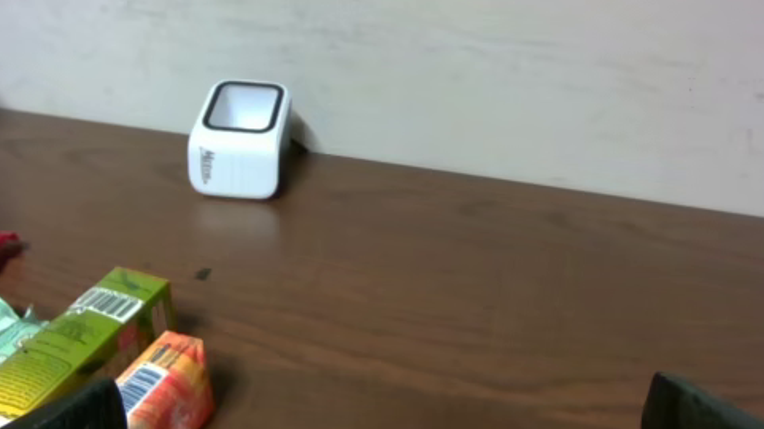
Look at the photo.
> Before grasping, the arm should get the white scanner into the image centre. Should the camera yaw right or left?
left
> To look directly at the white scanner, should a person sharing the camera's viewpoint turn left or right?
left
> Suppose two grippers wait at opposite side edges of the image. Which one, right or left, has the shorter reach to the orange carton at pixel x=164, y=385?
left
